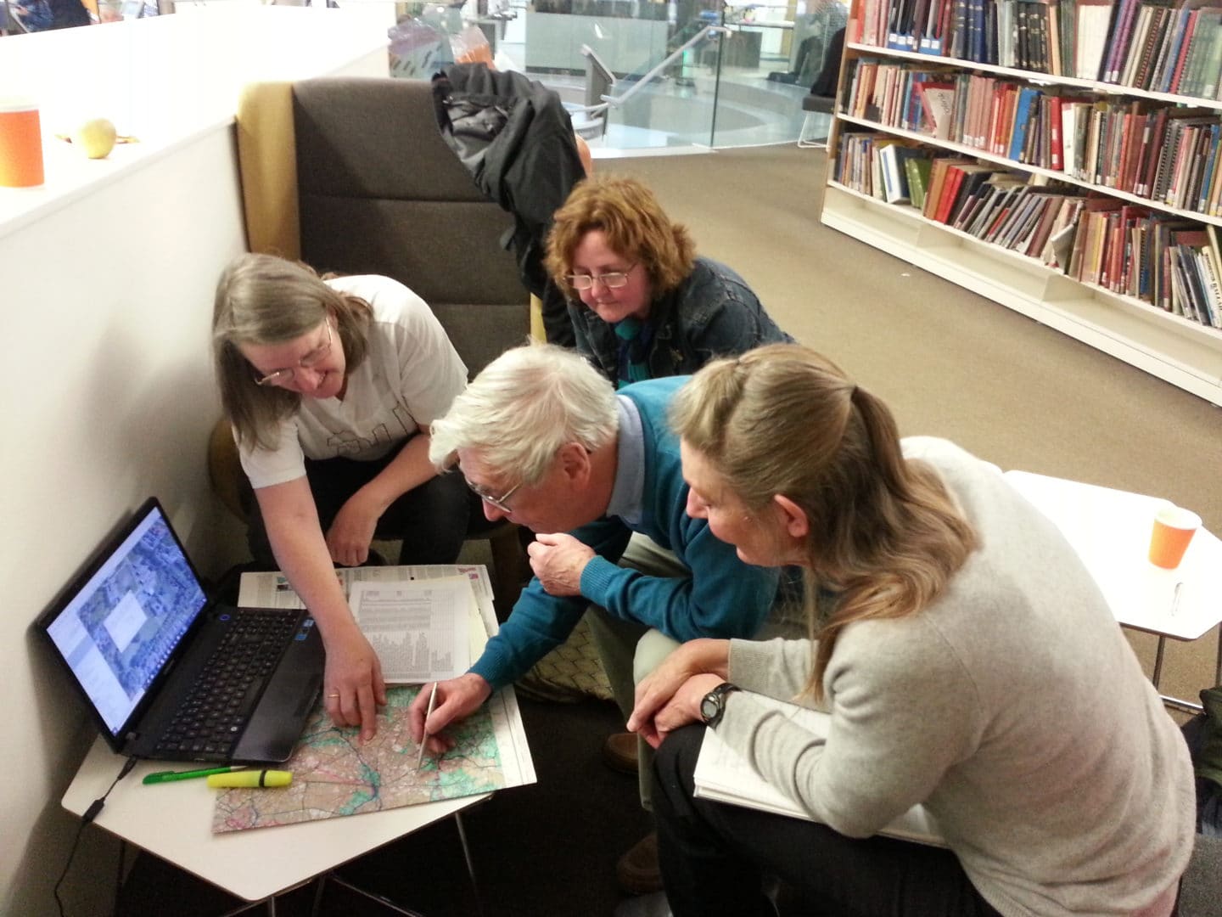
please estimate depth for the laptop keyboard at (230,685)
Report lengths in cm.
208.6 cm

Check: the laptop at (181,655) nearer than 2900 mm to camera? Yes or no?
yes

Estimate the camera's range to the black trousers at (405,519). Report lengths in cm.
261.9 cm

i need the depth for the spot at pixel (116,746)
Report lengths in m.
1.937 m

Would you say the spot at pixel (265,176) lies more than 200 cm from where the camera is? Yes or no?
yes

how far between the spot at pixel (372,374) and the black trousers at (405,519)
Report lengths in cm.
31.2 cm

